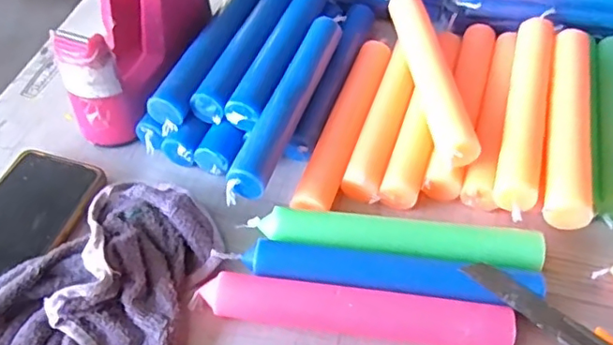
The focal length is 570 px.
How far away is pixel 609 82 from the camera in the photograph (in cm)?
49.7

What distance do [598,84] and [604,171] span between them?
0.101 meters

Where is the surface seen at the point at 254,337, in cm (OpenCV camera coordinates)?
(-3.4, 10.7, 36.4)

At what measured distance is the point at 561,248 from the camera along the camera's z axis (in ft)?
1.344

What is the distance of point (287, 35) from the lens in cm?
50.0

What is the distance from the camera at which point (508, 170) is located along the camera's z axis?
0.402 metres

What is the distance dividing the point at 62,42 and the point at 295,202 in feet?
0.663

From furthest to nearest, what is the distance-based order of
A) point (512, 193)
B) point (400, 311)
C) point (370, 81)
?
point (370, 81)
point (512, 193)
point (400, 311)

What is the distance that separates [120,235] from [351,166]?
17.4 centimetres

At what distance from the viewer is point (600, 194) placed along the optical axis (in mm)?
417

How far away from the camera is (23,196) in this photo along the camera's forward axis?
0.429m

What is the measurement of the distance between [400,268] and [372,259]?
0.063ft

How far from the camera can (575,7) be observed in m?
0.526

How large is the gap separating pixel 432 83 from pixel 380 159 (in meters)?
0.074

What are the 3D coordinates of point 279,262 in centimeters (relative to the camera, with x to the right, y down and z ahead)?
(-1.8, 6.0, 37.8)

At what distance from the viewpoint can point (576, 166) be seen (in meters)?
0.397

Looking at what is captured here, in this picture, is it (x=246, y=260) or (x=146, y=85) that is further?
(x=146, y=85)

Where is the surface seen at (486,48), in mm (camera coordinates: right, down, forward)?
(163, -111, 531)

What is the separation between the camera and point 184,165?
45.8 cm

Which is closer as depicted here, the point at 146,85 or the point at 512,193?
the point at 512,193

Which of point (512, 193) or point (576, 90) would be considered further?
point (576, 90)

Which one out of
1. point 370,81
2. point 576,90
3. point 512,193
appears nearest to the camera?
point 512,193

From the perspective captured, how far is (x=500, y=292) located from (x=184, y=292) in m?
0.204
